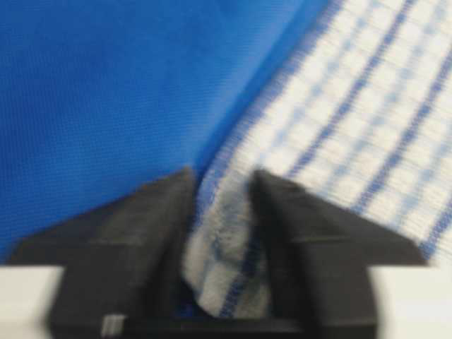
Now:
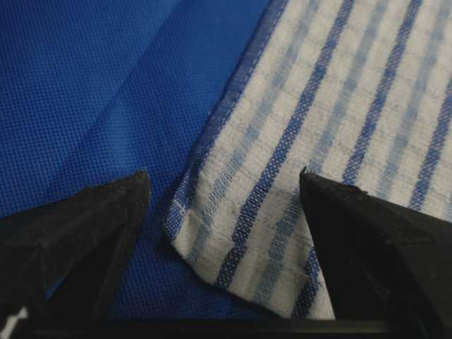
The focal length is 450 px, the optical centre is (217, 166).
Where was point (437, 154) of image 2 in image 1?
out of view
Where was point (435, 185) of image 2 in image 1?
out of view
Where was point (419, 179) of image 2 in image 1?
out of view
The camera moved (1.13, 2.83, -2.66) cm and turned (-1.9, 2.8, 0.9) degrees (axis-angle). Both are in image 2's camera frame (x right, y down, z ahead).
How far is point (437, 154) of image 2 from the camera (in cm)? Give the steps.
In image 1: out of view, so can't triangulate
Depth by eye ≈ 17.3 cm
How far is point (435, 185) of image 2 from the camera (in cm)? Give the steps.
In image 1: out of view, so can't triangulate
Depth by eye ≈ 16.8 cm
